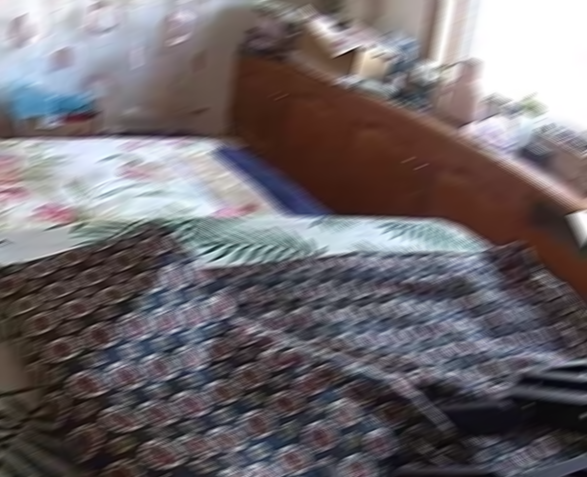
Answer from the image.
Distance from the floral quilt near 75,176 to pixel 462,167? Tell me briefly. roughly 1.06m
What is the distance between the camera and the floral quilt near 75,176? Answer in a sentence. The depth is 1.11m.
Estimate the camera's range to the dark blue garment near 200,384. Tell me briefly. Maybe 0.22m.
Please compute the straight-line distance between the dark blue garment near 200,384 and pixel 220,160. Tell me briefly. Looks like 1.25m.
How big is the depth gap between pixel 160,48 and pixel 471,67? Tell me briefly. 0.34m farther.
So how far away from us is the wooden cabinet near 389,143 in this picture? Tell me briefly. 1.66m from the camera.
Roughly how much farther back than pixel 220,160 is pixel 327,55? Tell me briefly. Something like 0.41m.
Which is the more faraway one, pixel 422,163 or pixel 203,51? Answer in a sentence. I'd go with pixel 203,51.
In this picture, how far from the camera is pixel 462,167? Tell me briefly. Estimated at 1.45m.
